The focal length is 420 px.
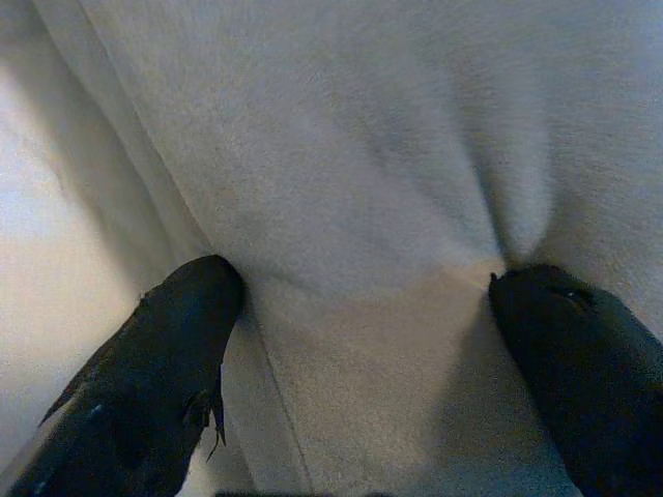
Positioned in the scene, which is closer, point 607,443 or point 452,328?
point 607,443

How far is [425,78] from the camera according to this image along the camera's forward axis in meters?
0.083

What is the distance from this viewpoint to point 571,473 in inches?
2.89

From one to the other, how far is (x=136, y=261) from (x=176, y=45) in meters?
0.065

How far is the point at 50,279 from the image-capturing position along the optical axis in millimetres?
115

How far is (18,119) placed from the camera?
0.350 ft

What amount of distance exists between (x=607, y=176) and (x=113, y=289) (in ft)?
0.388

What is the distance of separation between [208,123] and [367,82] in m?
0.032

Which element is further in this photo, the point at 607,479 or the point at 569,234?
the point at 569,234

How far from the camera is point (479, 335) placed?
9.4 centimetres

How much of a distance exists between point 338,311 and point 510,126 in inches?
2.09

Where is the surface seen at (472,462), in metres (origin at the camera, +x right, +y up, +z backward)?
(0.028, -0.045, -0.089)

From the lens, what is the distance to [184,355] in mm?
72

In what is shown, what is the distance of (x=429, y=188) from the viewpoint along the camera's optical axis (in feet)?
0.300

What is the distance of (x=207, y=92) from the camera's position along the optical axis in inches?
3.15

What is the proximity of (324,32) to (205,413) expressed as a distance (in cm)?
7.5

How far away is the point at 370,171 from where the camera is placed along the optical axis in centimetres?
8.8

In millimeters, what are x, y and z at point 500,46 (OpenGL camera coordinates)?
(31, 39, -80)

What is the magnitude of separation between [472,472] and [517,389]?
0.78 inches

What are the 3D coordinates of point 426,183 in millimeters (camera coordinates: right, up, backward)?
(19, 14, -91)

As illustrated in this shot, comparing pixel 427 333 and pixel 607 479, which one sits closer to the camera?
pixel 607 479
